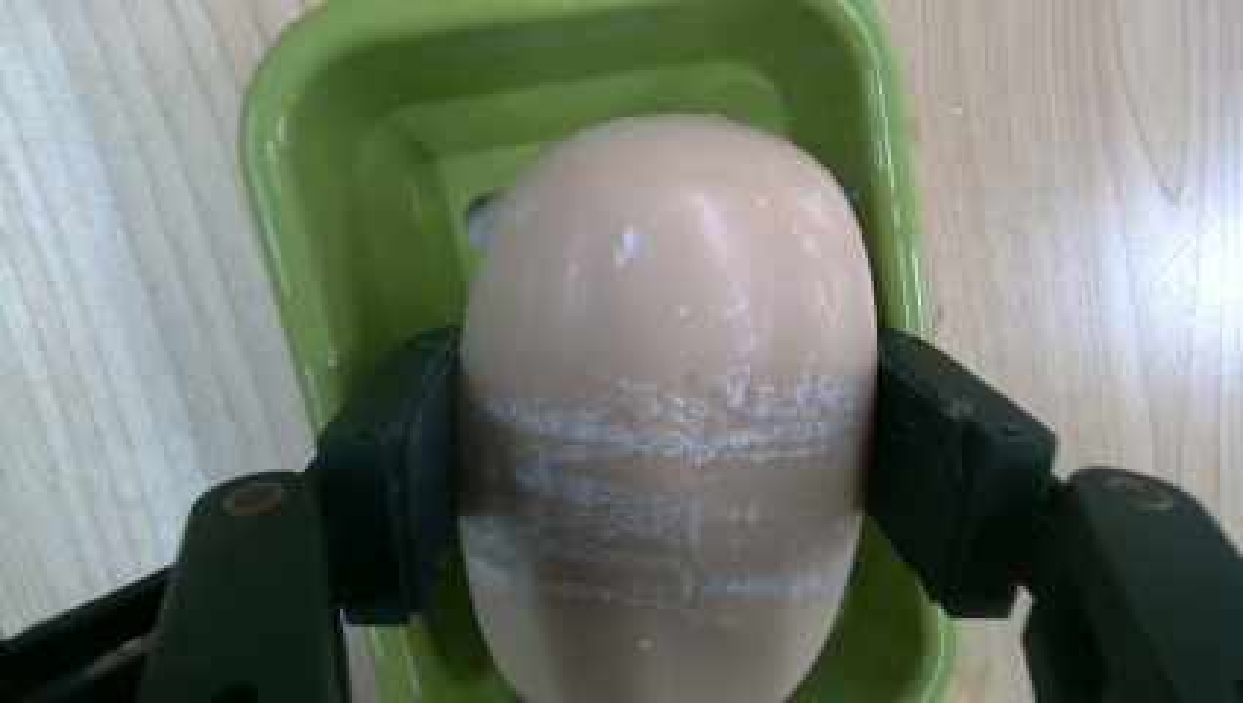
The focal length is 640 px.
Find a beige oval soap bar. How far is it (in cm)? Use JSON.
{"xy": [669, 332], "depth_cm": 7.3}
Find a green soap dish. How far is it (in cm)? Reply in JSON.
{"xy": [411, 95], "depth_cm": 9.9}
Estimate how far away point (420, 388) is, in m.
0.078
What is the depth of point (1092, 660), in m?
0.063
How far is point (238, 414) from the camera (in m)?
0.117
